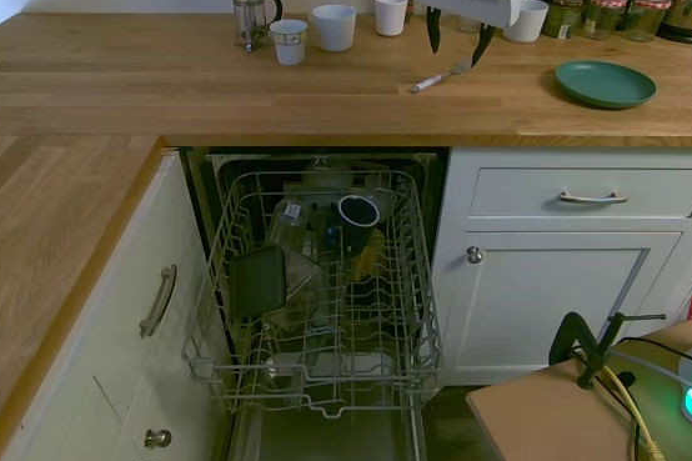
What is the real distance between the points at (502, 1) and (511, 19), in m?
0.03
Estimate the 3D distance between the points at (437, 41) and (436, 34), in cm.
2.1
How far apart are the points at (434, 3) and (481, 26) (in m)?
0.10
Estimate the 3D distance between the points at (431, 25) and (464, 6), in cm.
8.8
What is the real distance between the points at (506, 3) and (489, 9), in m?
0.04
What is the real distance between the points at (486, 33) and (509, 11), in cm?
6.6
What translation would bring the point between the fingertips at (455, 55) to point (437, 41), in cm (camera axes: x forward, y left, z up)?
0.3, 3.4, 2.8
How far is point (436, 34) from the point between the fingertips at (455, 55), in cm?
5.6
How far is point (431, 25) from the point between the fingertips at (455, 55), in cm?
7.5
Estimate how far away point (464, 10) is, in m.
0.87
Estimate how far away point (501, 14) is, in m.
0.83
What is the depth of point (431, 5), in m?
0.92
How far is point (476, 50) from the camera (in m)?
0.92
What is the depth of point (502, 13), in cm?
83.0
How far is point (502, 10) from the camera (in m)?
0.83
